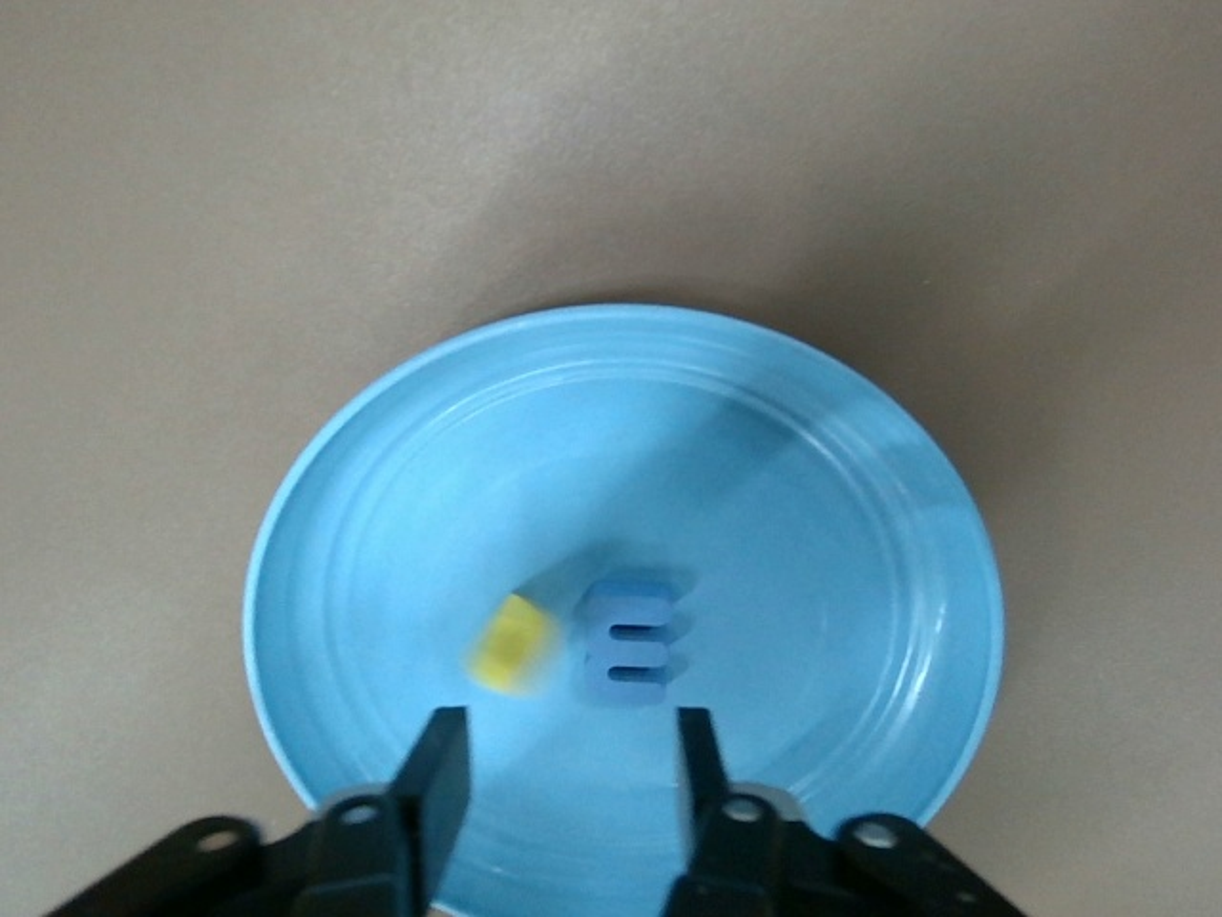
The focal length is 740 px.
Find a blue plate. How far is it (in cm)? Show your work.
Pixel: (802, 459)
Endpoints: (262, 727), (964, 486)
Size in pixels = sqrt((964 - 262)^2 + (727 - 486)^2) = 742 px
Physical size ≈ 19.0 cm
Distance from the camera = focal length * physical size / size in pixels = 740 * 19.0 / 742 = 18.9 cm
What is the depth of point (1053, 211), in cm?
17.7
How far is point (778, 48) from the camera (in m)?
0.166
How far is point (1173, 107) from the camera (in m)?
0.169
